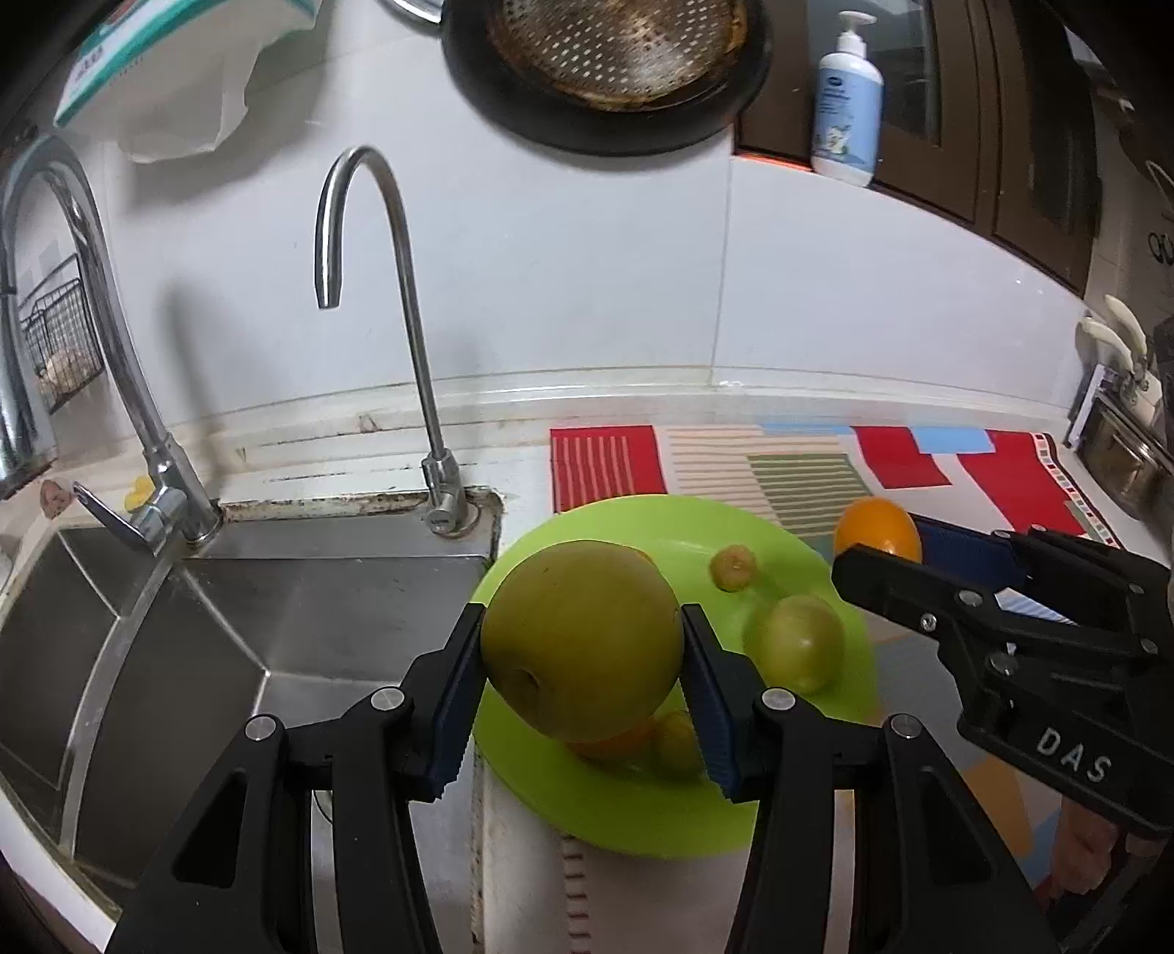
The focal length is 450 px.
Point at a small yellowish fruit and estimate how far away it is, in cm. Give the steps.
Position in the image: (732, 567)
Opposite edges: (711, 579), (756, 559)
Span in pixels = √((756 − 711)² + (579 − 559)²) = 49 px
Actual span ≈ 2.9 cm
Depth = focal length × actual span / span in pixels = 450 × 2.9 / 49 = 26.6 cm
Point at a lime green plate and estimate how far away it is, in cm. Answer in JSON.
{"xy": [660, 528], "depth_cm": 28.9}
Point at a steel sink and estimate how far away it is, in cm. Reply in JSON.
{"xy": [221, 624], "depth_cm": 35.3}
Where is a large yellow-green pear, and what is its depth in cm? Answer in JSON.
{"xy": [582, 639], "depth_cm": 8.9}
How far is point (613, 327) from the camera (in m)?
0.349
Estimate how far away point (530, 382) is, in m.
0.376
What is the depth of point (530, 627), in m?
0.091
